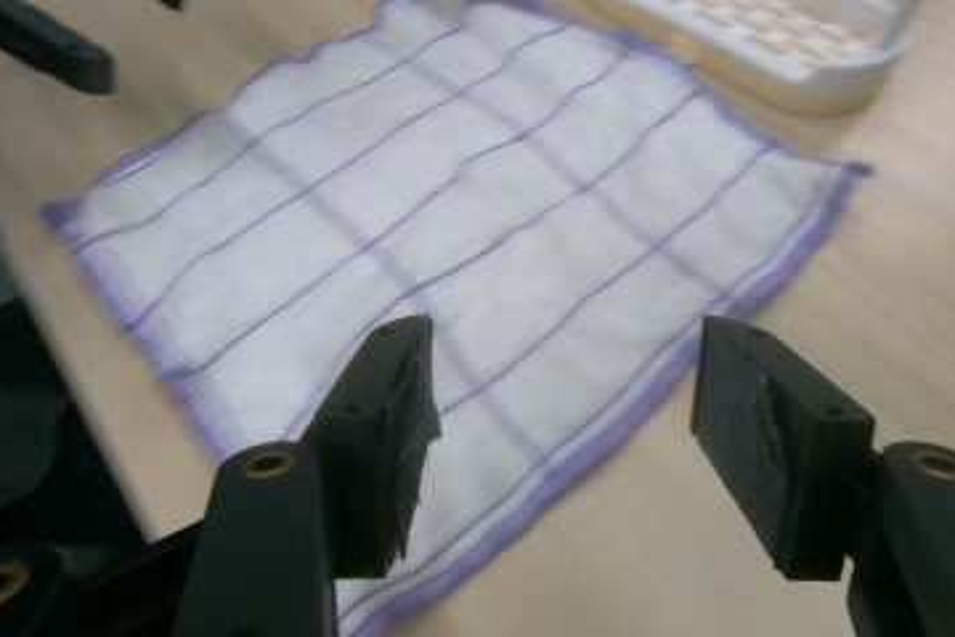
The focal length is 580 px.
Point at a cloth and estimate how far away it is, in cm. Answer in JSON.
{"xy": [481, 171], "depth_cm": 25.6}
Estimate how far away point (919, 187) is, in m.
0.239
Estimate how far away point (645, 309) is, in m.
0.214
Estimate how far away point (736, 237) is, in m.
0.230
